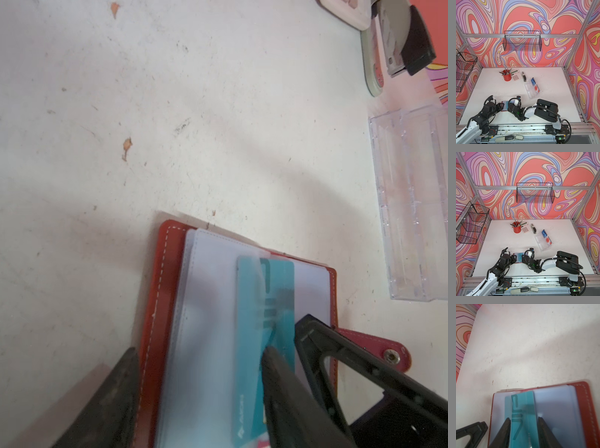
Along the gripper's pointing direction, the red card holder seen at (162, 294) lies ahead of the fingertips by 26mm.
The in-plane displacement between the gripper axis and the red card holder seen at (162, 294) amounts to 16mm to the left and 8mm up.
